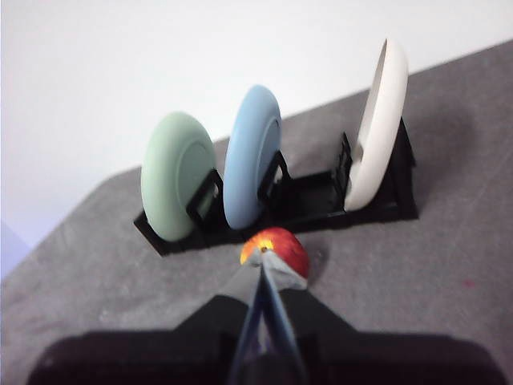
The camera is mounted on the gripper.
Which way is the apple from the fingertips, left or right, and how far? right: 17 mm
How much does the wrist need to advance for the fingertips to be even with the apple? approximately 221 mm
